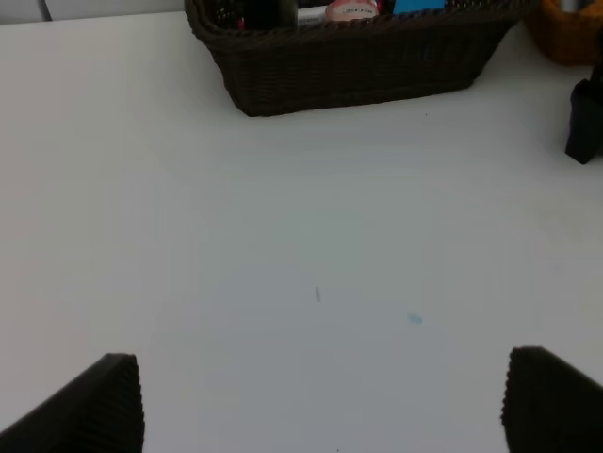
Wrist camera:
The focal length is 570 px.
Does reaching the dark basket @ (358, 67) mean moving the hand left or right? Right.
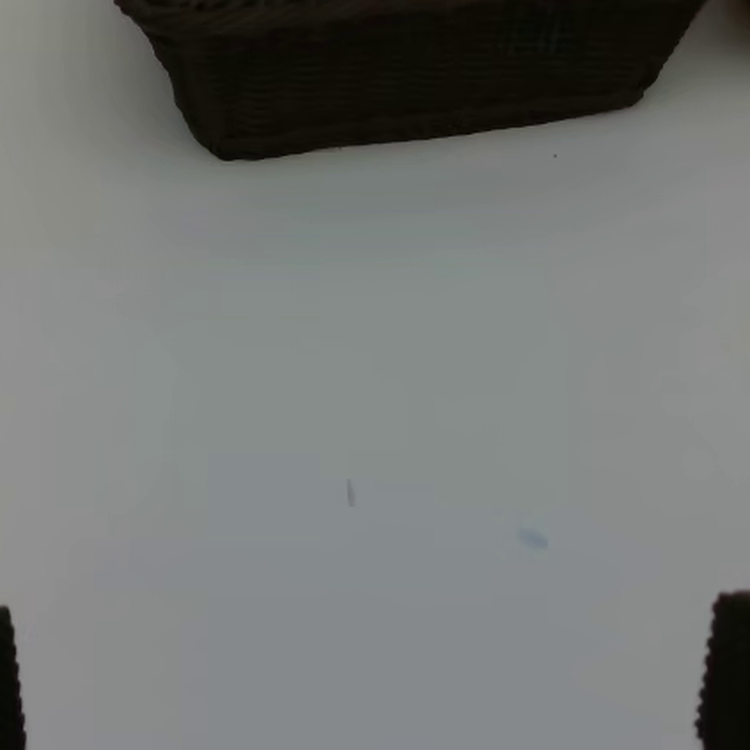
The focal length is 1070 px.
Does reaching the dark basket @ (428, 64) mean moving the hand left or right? Right.
